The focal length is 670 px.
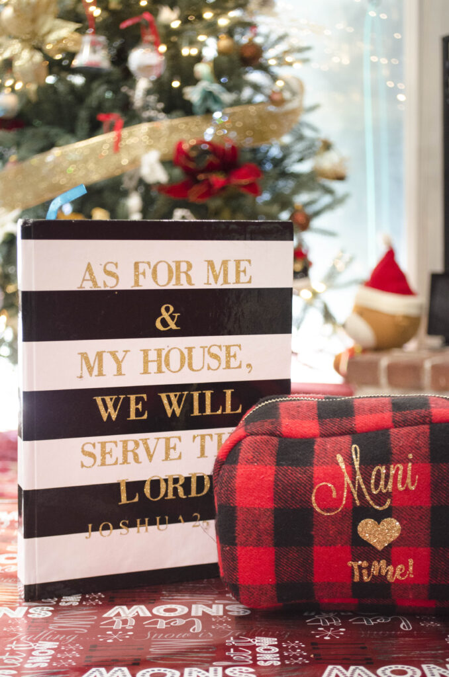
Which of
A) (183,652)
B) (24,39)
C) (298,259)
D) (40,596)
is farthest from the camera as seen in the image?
(298,259)

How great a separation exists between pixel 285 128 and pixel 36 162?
0.64 meters

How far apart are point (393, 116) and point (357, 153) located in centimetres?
22

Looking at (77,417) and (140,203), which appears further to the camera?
(140,203)

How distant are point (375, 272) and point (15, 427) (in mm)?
1234

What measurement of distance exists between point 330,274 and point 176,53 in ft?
2.77

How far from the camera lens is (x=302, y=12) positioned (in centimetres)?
286

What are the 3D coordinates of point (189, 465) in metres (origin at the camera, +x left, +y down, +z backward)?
(0.03, 0.11, -0.58)

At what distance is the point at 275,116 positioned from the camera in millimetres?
1748

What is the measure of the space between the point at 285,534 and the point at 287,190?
1504mm

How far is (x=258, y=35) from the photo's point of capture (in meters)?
1.82

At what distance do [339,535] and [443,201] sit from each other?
250 centimetres

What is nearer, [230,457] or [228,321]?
[230,457]

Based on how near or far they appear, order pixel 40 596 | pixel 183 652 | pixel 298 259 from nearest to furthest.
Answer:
pixel 183 652, pixel 40 596, pixel 298 259

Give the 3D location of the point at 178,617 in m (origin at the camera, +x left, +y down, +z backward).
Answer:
(0.03, 0.20, -0.49)

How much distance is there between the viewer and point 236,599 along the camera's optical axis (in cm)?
49

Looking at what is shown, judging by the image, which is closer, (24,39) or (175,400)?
(175,400)

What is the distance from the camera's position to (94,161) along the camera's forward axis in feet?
5.28

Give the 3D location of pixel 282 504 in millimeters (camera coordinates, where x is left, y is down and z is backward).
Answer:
(-40, 115, -467)

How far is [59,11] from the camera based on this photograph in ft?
5.34

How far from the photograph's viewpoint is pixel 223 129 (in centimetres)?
169

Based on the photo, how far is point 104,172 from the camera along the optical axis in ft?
5.31

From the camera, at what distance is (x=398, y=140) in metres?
2.95
